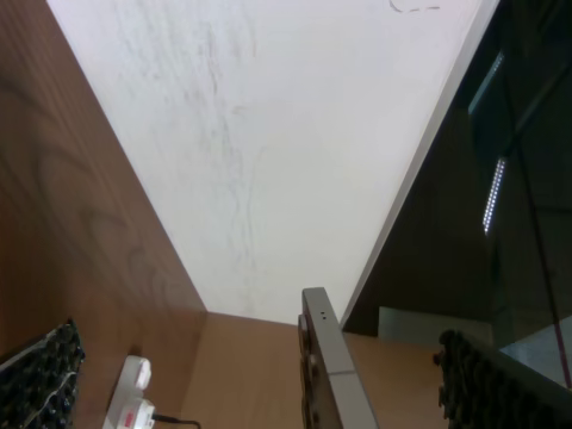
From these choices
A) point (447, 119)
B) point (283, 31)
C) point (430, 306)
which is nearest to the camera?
point (283, 31)

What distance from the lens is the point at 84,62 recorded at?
37.8 centimetres

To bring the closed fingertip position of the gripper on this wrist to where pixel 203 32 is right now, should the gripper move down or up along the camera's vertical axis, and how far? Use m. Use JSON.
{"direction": "up", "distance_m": 0.192}

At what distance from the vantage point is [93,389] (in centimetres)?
51.0

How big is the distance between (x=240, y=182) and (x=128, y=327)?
0.965ft

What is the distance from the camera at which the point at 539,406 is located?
6.3 cm

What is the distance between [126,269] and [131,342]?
0.450ft

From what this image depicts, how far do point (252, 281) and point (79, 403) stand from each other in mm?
428

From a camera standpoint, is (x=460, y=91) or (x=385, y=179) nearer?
(x=460, y=91)

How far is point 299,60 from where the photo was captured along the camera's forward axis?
348 mm

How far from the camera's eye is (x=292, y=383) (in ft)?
3.282

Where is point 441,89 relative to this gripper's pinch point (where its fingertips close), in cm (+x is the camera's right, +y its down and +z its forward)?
(14.8, -14.9, 26.7)

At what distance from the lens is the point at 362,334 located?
1.055 m

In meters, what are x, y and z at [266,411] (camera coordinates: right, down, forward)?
(-0.050, 0.493, 0.962)

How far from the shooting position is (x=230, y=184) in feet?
1.758

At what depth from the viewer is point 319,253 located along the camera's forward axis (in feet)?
2.250

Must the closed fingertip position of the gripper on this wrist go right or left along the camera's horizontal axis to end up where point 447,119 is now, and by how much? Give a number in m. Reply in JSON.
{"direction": "right", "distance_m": 0.166}

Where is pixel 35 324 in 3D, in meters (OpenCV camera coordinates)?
(-0.249, 0.109, 0.371)

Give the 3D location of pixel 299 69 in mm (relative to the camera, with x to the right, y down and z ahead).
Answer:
(12, -133, 357)

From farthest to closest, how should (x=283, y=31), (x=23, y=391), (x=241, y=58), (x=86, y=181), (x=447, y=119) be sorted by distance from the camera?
(x=86, y=181) → (x=447, y=119) → (x=241, y=58) → (x=283, y=31) → (x=23, y=391)

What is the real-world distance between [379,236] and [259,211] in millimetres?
191

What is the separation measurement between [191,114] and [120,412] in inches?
17.30

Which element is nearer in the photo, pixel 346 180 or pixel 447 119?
pixel 447 119

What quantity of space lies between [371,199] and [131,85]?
32.4cm

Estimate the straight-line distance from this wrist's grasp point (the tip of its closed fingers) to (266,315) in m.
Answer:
0.980

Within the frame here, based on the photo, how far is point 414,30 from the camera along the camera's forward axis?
1.030 feet

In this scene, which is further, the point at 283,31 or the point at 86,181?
the point at 86,181
